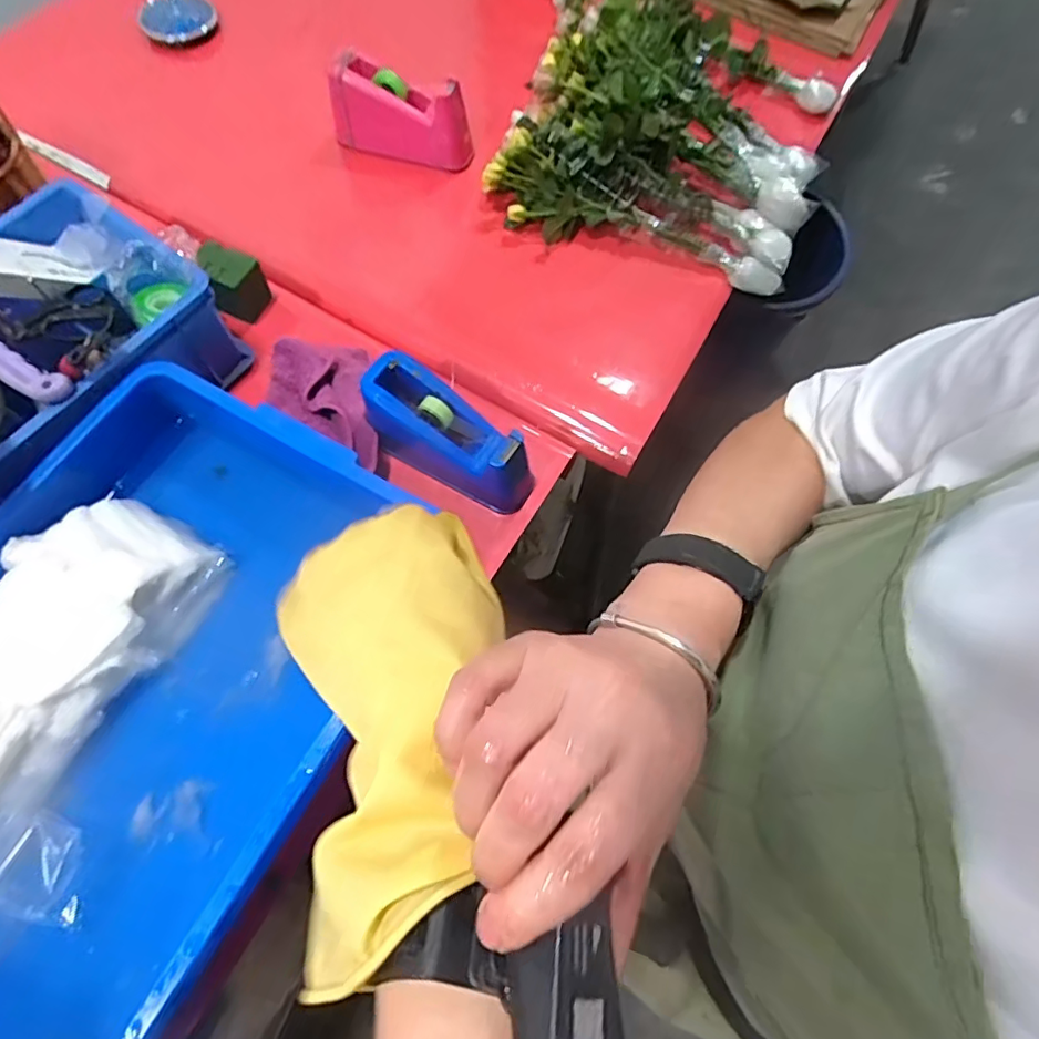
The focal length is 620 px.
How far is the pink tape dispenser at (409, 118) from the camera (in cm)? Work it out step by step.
Endpoints: (329, 95), (471, 136)
Real span ≈ 21.6 cm
Apparent span = √((471 − 329)² + (136 − 95)²) = 148 px
Depth = focal length × real span ÷ apparent span = 620 × 21.6 ÷ 148 = 90.5 cm
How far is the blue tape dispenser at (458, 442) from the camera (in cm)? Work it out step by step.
Endpoints: (361, 378), (529, 495)
Real span ≈ 22.9 cm
Apparent span = √((529 − 361)² + (495 − 378)²) = 205 px
Depth = focal length × real span ÷ apparent span = 620 × 22.9 ÷ 205 = 69.3 cm
